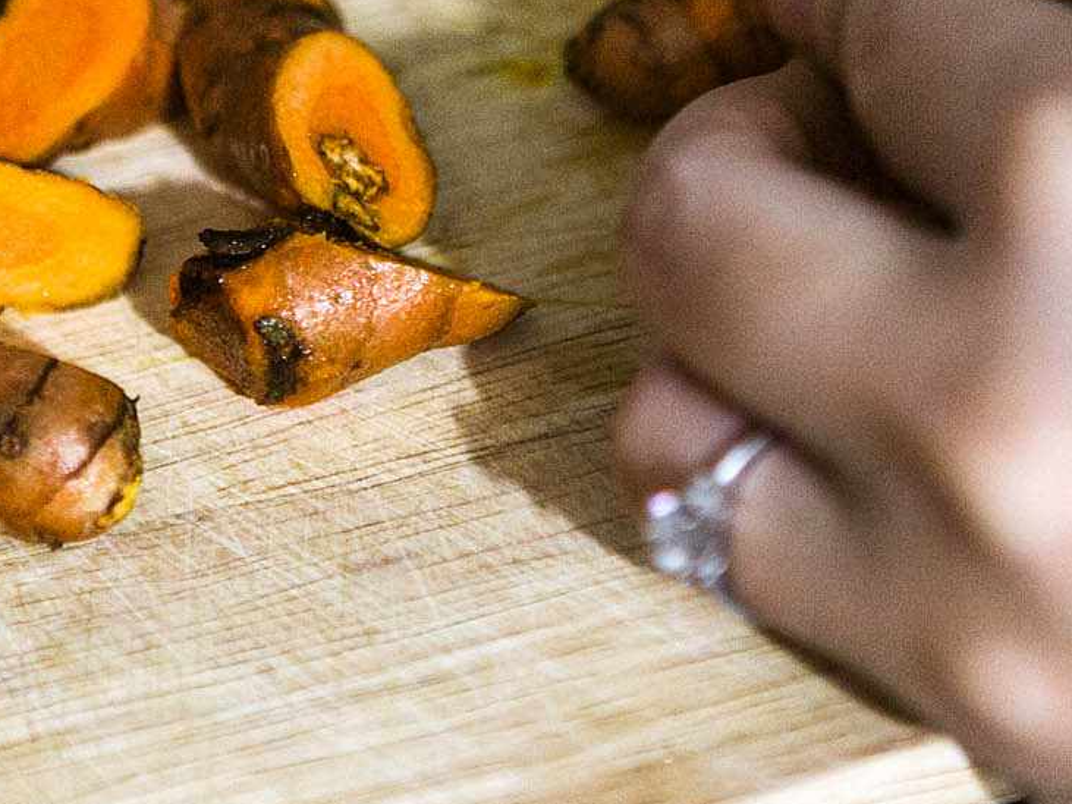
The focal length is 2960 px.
The diamond ring — depth (inches)? Digits only.
=> 12
